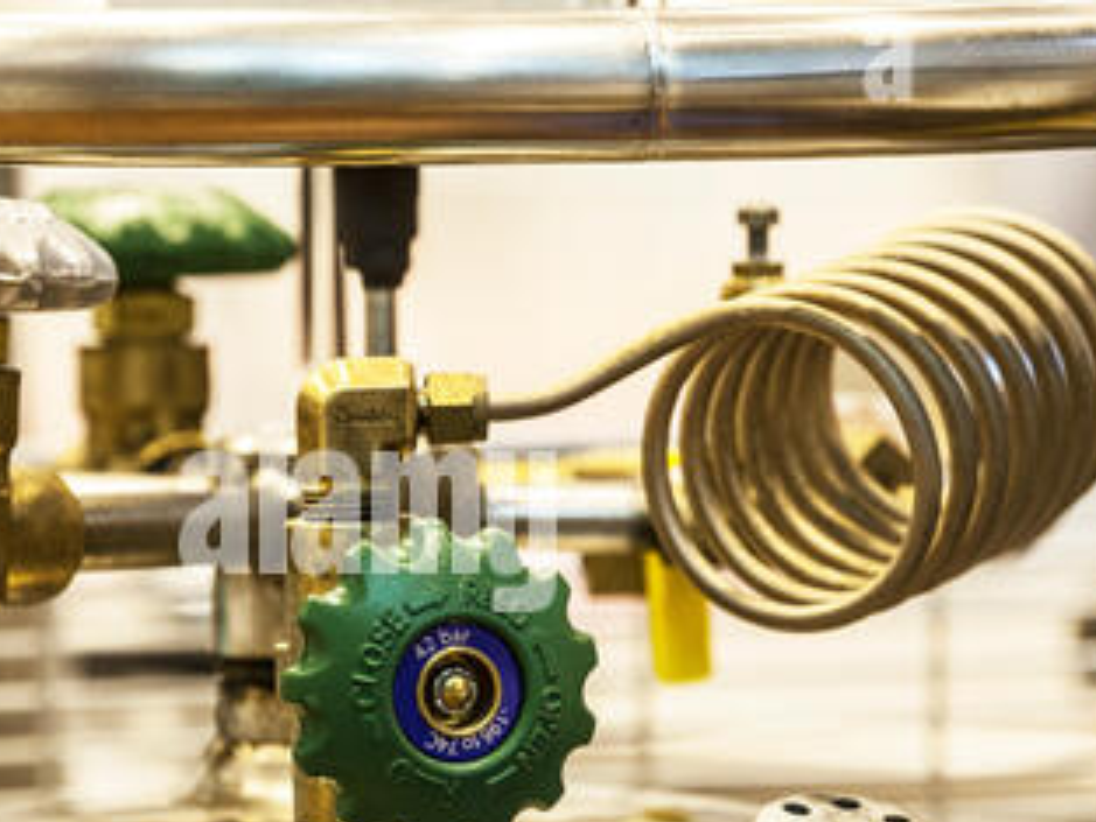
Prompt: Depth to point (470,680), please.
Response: 69.0 centimeters

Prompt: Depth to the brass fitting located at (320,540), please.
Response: 71.9 centimeters

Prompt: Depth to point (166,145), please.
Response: 76.9 centimeters

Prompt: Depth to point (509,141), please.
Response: 77.1 centimeters

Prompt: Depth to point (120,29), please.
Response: 76.2 centimeters

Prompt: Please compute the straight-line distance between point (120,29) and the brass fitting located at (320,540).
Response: 15.4 centimeters

